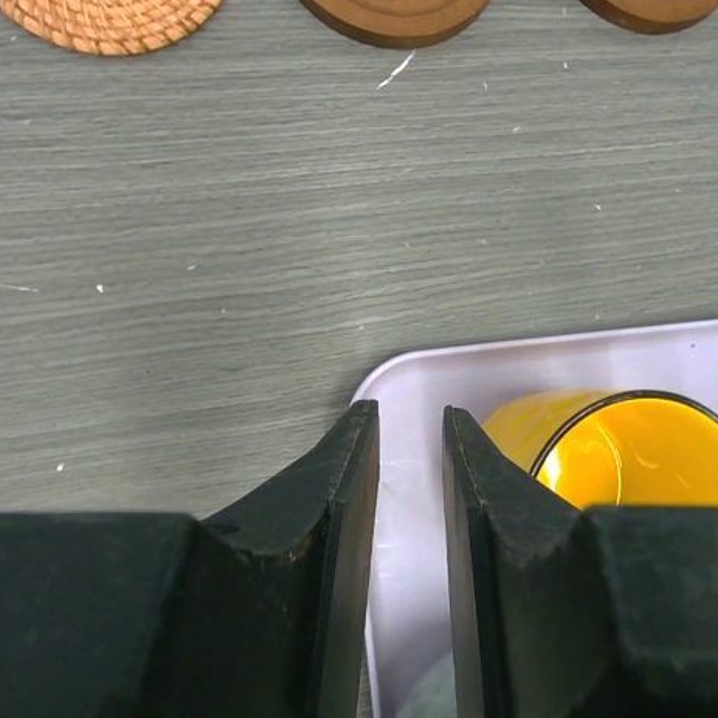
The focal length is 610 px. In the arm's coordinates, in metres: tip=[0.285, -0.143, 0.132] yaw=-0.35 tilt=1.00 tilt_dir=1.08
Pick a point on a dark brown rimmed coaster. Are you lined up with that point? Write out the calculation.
Dark brown rimmed coaster: at (648, 3)
Spot straight below the gripper: (351, 415)
Gap right in the picture ≈ 0.137 m
Gap up in the picture ≈ 0.199 m
Picture right, in the arm's axes = (cos(yaw), sin(yaw)) = (cos(-0.35), sin(-0.35)) = (0.939, -0.343)
Picture up, in the arm's axes = (-sin(yaw), cos(yaw)) = (0.343, 0.939)
Move = gap right * picture right + gap up * picture up = 0.137 * (0.939, -0.343) + 0.199 * (0.343, 0.939) = (0.197, 0.140) m
Target = tip + move = (0.285, -0.143) + (0.197, 0.140) = (0.482, -0.003) m
Length of the move = sqrt(0.197^2 + 0.140^2) = 0.242 m
Lined up (within 0.02 m)? 0.242 >= 0.02, so no
